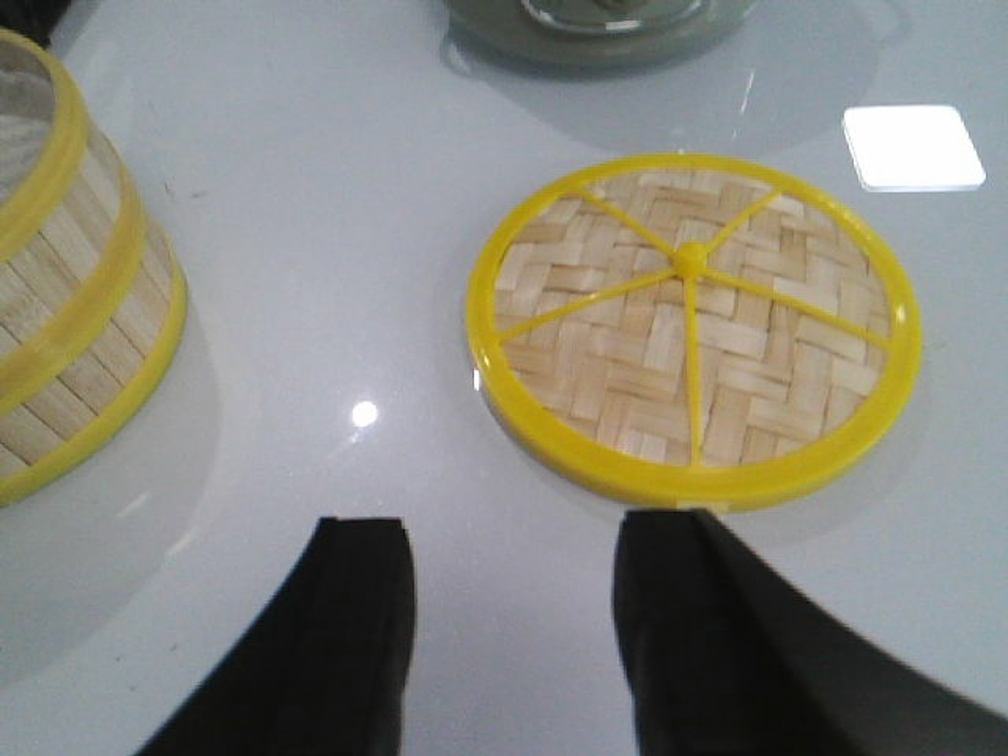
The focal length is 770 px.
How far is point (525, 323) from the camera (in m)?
0.376
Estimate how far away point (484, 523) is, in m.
0.347
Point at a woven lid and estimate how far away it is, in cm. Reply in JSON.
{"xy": [695, 331], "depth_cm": 35.4}
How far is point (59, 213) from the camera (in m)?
0.324
